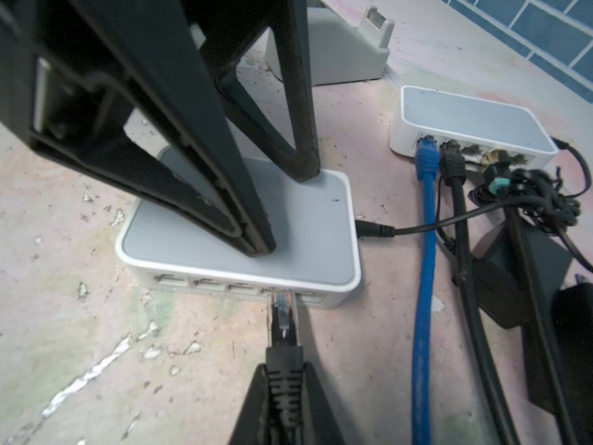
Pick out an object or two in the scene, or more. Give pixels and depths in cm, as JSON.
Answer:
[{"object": "switch", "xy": [320, 231], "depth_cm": 12.1}]

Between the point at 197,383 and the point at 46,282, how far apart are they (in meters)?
0.08

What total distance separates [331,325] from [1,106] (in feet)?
0.44

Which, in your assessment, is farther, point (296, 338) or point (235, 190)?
point (296, 338)

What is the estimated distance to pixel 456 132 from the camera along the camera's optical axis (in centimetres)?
18.4

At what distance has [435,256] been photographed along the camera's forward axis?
145 millimetres

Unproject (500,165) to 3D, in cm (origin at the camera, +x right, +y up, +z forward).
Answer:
(13.2, 3.4, 17.3)

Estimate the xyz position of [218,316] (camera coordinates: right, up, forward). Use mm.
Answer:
(-35, -40, 110)

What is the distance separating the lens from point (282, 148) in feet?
0.41

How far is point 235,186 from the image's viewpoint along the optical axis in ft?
0.23

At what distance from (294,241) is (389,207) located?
0.289 ft

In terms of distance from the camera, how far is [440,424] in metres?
0.11

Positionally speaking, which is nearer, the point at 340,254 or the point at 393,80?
the point at 340,254

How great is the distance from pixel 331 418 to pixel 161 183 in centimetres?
8.5

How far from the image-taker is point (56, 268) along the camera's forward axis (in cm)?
10.6

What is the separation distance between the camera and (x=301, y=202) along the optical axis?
0.13m

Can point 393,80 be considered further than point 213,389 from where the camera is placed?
Yes

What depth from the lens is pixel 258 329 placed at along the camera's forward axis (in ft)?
0.36
